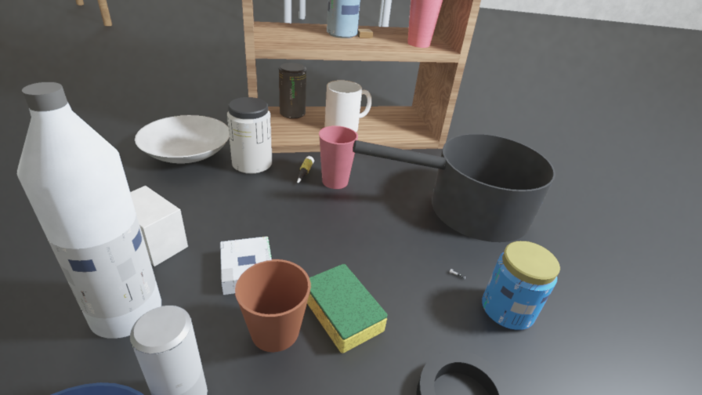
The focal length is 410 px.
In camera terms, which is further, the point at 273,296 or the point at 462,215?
the point at 462,215

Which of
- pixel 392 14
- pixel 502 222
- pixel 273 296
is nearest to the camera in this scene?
pixel 273 296

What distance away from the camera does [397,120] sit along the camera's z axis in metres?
1.07

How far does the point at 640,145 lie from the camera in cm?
110.8

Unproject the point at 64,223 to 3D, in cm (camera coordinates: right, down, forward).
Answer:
(-28.4, 2.6, 40.2)

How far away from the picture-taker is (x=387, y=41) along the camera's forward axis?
0.90 metres

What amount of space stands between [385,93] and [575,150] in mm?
553

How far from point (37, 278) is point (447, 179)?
65.1cm

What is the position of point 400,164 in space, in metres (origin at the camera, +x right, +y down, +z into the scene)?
(0.112, -0.073, 0.916)

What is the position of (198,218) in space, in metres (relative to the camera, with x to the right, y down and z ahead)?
(-0.267, 0.036, 0.711)

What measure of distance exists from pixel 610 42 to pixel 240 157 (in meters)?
2.12

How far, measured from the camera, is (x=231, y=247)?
620 millimetres

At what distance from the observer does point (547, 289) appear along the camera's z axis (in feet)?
1.72

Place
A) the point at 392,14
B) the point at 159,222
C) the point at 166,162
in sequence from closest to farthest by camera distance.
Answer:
the point at 159,222, the point at 166,162, the point at 392,14

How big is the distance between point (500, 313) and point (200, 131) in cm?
73.4

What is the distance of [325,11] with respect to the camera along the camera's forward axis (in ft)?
6.89

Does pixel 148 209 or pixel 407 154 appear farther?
pixel 407 154

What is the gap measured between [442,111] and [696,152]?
74.3cm

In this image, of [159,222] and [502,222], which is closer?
[159,222]

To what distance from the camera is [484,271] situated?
665mm

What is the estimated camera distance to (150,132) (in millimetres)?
878

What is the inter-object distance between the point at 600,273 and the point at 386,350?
1.346 feet

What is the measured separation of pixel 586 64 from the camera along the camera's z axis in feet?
5.60
